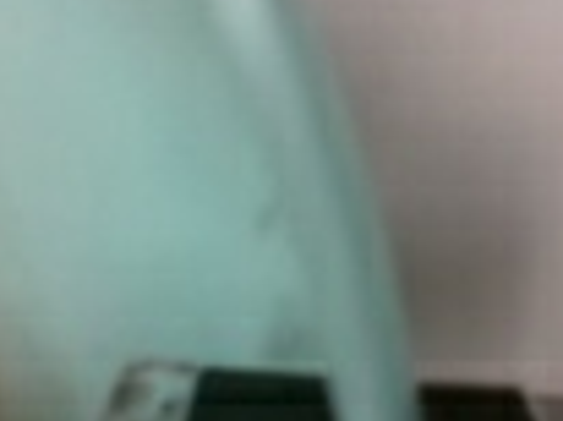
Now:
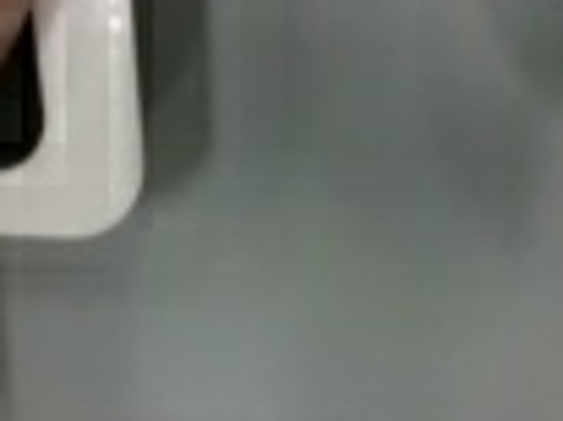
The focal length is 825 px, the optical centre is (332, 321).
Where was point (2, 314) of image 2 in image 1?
out of view
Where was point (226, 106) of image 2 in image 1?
out of view
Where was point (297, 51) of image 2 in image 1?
out of view
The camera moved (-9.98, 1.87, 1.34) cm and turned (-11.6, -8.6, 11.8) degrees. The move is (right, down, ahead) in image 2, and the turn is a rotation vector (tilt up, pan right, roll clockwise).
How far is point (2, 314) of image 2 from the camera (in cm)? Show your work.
Same point in image 1: out of view, so can't triangulate
Depth by eye: about 23.6 cm
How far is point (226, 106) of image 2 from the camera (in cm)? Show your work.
Same point in image 1: out of view, so can't triangulate
Depth by eye: about 20.1 cm
